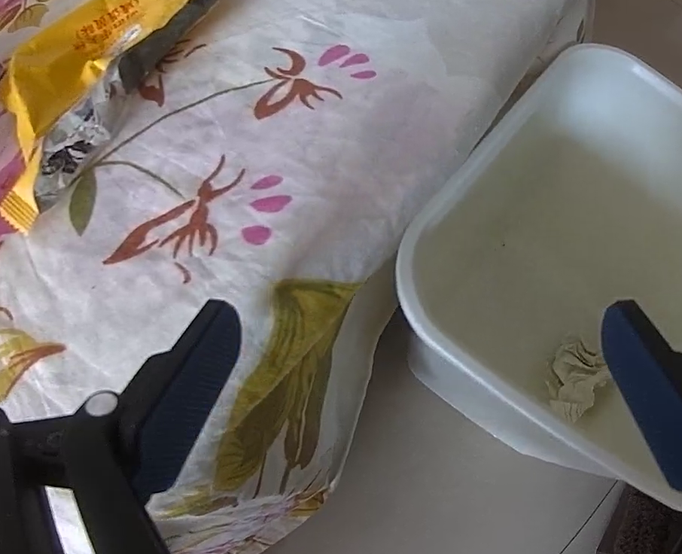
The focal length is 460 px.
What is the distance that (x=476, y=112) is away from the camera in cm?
16.0

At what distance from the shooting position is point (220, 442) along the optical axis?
131 mm

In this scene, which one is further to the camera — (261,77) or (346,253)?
(261,77)

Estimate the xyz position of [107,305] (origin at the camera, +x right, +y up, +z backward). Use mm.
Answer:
(-77, -13, -138)

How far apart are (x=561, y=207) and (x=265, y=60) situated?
310 mm

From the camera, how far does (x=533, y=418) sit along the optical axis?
0.550ft

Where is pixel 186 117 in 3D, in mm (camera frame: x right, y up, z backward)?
(-61, 58, -163)

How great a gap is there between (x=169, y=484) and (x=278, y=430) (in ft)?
0.377

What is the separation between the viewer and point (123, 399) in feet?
0.266

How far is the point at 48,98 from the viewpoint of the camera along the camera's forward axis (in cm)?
14.7

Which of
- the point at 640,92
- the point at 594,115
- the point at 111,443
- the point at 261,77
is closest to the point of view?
the point at 111,443

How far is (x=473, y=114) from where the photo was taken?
159mm

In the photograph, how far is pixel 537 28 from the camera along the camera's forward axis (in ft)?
0.585

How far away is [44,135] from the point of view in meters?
0.137

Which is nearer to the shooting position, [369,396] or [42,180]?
[42,180]

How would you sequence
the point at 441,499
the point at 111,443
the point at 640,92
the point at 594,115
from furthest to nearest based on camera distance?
the point at 441,499 > the point at 594,115 > the point at 640,92 > the point at 111,443

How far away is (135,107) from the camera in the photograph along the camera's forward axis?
0.547ft

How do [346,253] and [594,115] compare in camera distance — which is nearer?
[346,253]

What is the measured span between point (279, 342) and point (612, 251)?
35.5 cm

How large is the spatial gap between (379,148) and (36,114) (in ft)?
0.435

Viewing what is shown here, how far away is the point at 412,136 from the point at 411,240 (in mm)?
52

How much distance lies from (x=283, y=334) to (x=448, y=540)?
35.9 cm

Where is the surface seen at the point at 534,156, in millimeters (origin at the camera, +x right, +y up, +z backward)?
(143, 86, -312)
